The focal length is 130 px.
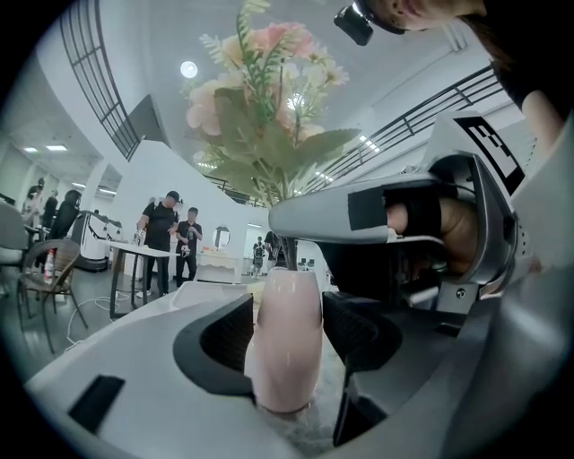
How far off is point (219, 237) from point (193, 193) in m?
1.276

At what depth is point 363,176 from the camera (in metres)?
2.294

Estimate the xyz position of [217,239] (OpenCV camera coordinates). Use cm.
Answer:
(-171.8, 29.3, 301.2)

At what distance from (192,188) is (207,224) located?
995 millimetres

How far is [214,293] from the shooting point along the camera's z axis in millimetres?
334

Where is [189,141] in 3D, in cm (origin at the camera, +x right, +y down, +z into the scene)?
(-449.6, -392.4, 466.5)

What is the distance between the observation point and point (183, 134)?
423.6 cm

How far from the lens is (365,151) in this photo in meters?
2.537

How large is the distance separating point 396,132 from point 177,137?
7.369m

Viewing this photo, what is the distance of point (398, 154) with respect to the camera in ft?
5.249

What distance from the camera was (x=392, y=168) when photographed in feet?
5.762

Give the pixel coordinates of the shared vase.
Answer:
(285, 341)

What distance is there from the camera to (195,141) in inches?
187.78

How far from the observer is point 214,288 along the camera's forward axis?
0.342 metres

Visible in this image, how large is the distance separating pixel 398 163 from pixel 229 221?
3708 mm
